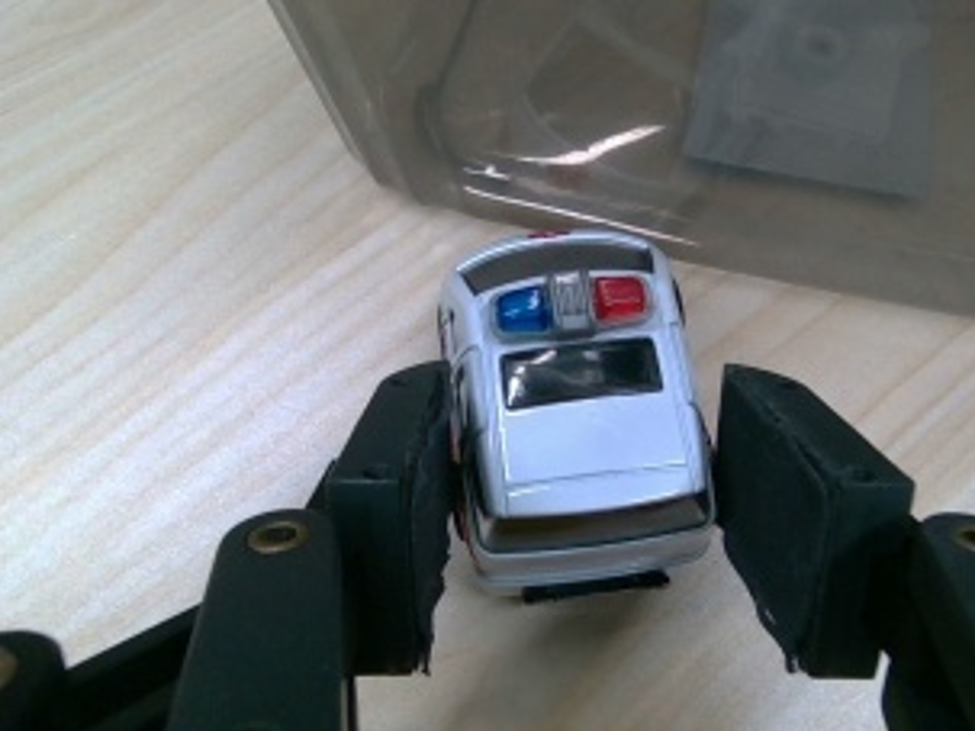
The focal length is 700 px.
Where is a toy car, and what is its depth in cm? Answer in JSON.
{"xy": [580, 446], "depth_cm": 8.7}
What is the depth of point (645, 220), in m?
0.144
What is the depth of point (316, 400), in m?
0.134
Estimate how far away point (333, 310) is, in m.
0.141
